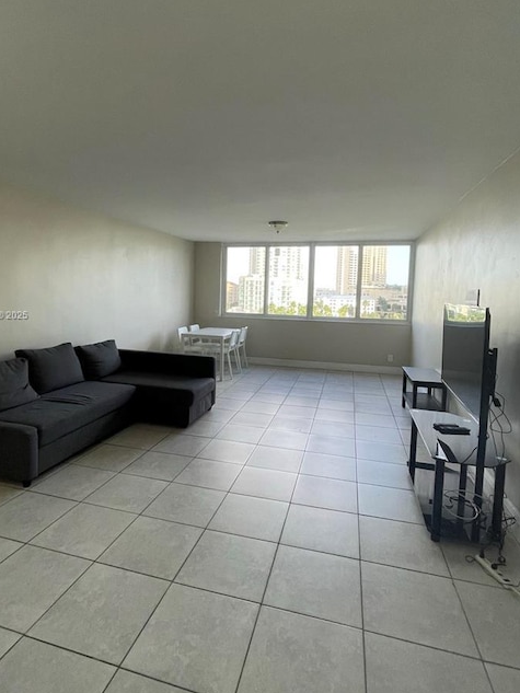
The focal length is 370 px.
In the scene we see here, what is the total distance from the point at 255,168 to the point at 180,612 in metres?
2.80

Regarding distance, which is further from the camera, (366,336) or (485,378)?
(366,336)

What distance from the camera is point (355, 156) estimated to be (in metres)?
2.57

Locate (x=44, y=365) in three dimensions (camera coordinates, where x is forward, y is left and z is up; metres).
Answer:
(3.54, 2.12, -0.16)

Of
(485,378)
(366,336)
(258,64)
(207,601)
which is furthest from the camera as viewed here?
(366,336)

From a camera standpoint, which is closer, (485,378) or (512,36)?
(512,36)

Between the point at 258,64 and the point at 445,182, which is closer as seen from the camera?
the point at 258,64

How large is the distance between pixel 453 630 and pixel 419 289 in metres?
5.03

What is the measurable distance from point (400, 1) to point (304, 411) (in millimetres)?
4076

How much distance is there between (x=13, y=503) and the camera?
247 cm

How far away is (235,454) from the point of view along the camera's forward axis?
3406 millimetres

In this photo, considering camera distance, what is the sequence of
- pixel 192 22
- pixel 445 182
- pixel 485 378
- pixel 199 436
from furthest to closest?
pixel 199 436, pixel 445 182, pixel 485 378, pixel 192 22

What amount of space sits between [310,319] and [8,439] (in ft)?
18.1

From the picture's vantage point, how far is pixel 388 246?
266 inches

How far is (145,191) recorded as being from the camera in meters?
3.51

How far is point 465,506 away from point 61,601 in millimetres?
2431

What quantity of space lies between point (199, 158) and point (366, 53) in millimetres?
1487

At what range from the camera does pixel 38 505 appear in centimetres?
246

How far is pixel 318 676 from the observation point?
1.52 m

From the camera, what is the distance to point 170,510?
249cm

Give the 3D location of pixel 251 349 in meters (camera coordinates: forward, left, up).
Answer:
(7.57, 0.21, -0.01)

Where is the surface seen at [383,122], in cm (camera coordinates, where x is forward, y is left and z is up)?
(204, -69, 127)

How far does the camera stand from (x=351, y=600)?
1.89 metres
